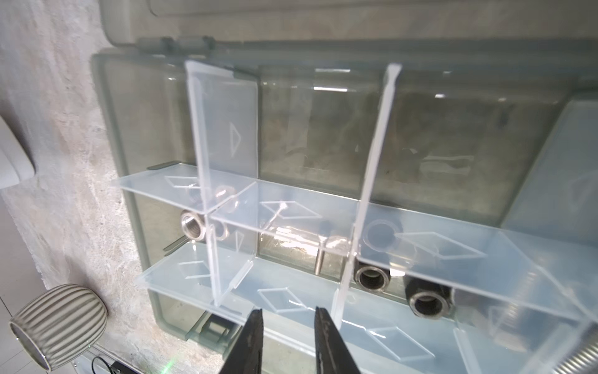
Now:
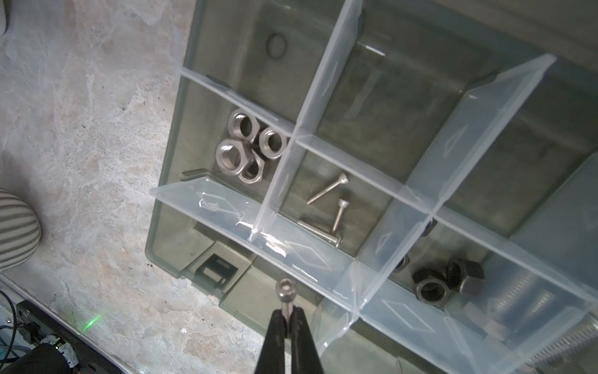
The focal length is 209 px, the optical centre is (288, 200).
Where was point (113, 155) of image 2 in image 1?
[126, 239]
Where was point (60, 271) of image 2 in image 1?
[128, 336]
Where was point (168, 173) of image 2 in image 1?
[148, 256]
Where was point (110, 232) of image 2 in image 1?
[147, 299]
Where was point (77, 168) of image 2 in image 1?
[109, 256]
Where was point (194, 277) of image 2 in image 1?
[199, 337]
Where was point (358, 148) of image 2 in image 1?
[303, 177]
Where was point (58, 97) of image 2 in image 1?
[79, 206]
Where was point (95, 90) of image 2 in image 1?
[98, 194]
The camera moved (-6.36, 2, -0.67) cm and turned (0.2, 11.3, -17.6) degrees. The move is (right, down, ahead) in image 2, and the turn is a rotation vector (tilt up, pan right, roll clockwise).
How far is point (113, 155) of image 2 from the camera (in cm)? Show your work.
Same point in image 1: (126, 239)
Lens distortion: small
Without the rotation = (126, 239) rotated by (-0.2, -11.3, 17.6) degrees = (42, 179)
Disparity in x = 42 - 113 = -71 px
Pixels from centre = 42 - 288 = -246 px
Depth = (focal length · move right - pixels from centre · move ahead) / disparity = (209 · (-6.36) - (-246) · (-0.67)) / (-71) = (-1329.24 - 164.82) / (-71) = -1494.06 / (-71) = 21.0 cm
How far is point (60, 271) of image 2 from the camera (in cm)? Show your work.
Same point in image 1: (128, 336)
Lens distortion: small, but non-square pixels can throw off triangulation
Estimated depth ≈ 29.5 cm
